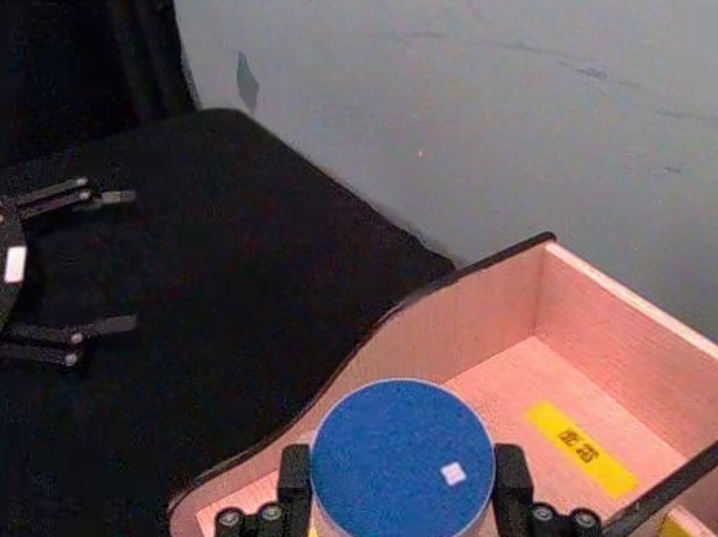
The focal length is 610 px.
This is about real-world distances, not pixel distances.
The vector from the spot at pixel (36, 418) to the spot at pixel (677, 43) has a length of 16 inches.
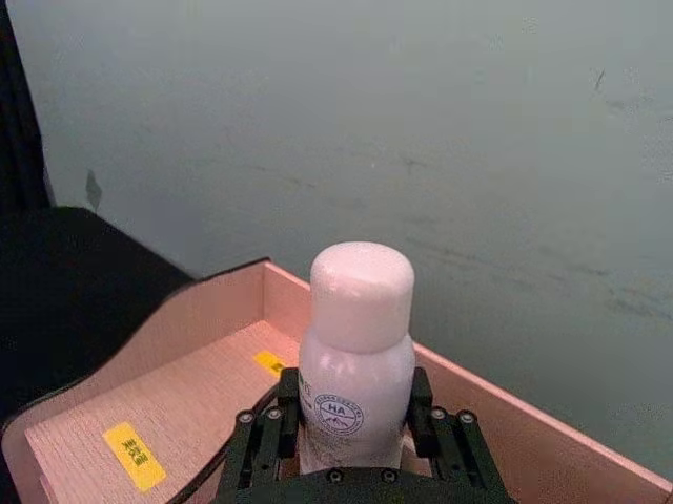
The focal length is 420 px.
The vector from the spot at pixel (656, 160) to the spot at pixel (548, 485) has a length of 7 inches.
